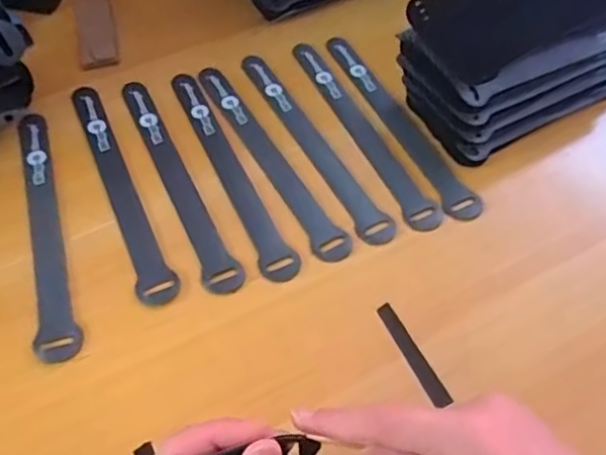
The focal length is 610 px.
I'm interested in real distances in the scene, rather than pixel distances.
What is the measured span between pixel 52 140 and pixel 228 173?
0.140 meters

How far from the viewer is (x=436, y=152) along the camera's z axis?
1.531ft

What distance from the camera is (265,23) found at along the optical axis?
550 millimetres

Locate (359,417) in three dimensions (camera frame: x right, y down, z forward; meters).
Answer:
(0.025, 0.083, 0.269)

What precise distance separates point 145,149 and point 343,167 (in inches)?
5.93

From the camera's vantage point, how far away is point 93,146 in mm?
469

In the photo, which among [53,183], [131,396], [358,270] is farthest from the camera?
[53,183]

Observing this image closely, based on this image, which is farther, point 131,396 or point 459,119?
point 459,119

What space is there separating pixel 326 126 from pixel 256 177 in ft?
0.246

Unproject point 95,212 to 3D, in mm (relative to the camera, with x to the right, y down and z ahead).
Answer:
(-145, -10, 434)

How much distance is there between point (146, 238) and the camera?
0.421 metres

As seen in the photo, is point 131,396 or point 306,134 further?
point 306,134

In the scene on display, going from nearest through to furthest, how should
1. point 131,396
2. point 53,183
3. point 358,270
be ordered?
1. point 131,396
2. point 358,270
3. point 53,183

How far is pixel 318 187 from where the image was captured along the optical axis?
44.7 cm

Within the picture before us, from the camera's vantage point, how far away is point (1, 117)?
446 mm

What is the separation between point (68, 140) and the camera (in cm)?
47.3

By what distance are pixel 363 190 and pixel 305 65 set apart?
14.5 centimetres

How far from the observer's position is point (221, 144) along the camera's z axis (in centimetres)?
47.2

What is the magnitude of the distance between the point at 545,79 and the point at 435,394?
0.255 metres

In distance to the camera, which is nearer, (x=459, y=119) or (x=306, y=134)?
(x=459, y=119)

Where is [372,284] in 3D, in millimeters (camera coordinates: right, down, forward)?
(45, 37, 399)

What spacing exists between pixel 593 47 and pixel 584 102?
0.047m

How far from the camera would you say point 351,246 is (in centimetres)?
41.7
